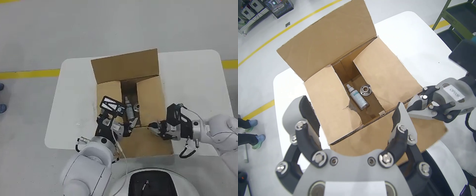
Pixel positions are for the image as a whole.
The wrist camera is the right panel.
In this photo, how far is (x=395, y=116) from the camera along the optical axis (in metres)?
0.11

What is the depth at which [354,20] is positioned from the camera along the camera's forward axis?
25.4cm

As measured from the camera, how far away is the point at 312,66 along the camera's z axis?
29.3cm

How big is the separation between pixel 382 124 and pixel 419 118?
3.47 inches

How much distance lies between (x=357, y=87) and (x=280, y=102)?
0.47 metres

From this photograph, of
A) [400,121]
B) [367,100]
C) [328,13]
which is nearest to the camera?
[400,121]

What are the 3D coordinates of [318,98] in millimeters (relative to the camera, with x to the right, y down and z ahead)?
(-113, -2, 287)

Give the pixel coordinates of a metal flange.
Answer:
(366, 89)

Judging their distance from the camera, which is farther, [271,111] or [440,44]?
[271,111]

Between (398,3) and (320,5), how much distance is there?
4.877ft

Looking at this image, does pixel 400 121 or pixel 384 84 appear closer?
pixel 400 121

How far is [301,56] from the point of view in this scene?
272 millimetres

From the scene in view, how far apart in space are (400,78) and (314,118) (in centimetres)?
25.4

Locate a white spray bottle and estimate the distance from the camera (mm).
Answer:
(357, 97), 371 mm

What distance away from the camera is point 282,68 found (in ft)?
4.71

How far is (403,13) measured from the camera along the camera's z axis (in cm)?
48.7

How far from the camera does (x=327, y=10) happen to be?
1.56 metres

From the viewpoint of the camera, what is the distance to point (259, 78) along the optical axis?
58.93 inches

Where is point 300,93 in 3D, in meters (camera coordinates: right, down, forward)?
(-0.304, -0.028, 0.500)
